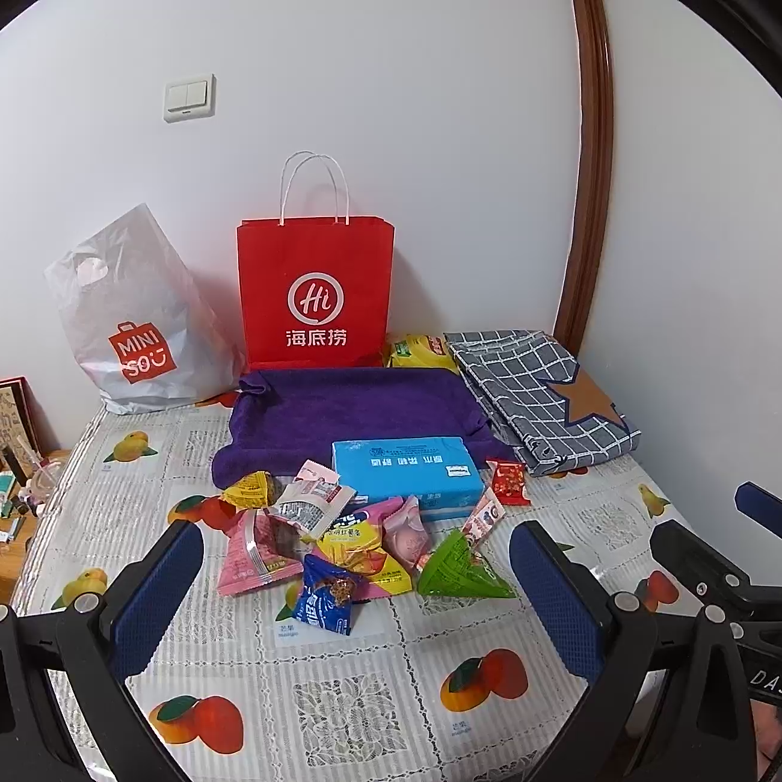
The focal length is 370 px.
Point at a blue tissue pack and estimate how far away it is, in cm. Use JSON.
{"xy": [406, 479], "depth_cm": 37.3}
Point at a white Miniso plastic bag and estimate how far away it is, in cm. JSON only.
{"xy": [136, 325], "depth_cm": 44.8}
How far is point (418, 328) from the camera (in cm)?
72.9
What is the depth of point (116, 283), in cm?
38.4
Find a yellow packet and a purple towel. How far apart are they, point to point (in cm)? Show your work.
Yellow packet: pixel (418, 352), depth ≈ 65.3 cm
Purple towel: pixel (358, 409), depth ≈ 56.9 cm
Gap in the image plane ≈ 15.1 cm
Depth gap = 65.3 - 56.9 = 8.4 cm
Total distance = √(gap in the image plane² + depth gap²) = √(15.1² + 8.4²) = 17.3 cm
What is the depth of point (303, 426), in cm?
52.6
